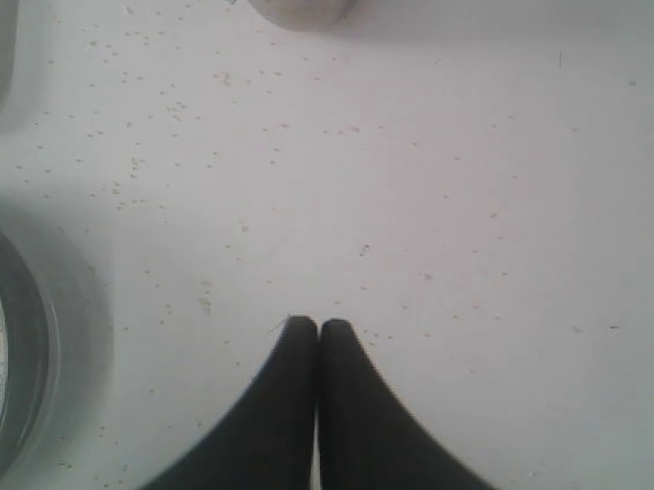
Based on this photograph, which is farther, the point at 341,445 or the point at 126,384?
the point at 126,384

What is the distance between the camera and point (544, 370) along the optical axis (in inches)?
12.39

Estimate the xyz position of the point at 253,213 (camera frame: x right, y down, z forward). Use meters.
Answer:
(-0.043, -0.019, 0.332)

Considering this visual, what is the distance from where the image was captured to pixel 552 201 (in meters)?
0.326

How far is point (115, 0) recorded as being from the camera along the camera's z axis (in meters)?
0.353

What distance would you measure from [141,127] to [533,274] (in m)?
0.245

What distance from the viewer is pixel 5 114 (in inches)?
13.63

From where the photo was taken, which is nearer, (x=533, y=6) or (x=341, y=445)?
(x=341, y=445)

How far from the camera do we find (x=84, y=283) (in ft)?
1.087

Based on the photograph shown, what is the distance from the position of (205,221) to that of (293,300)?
2.75 inches

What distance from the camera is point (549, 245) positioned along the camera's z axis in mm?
323

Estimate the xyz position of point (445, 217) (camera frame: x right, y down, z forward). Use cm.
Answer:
(6.8, -1.6, 32.7)

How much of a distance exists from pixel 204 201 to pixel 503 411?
20.5cm

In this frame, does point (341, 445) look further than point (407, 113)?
No

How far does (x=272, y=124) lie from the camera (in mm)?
339

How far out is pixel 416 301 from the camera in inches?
12.68

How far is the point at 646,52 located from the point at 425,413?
24.6cm

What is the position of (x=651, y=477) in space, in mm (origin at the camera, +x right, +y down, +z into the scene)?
(170, 123, 306)

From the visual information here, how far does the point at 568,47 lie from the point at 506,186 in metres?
0.093

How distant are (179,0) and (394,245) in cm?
20.3

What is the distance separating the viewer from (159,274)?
0.330 meters
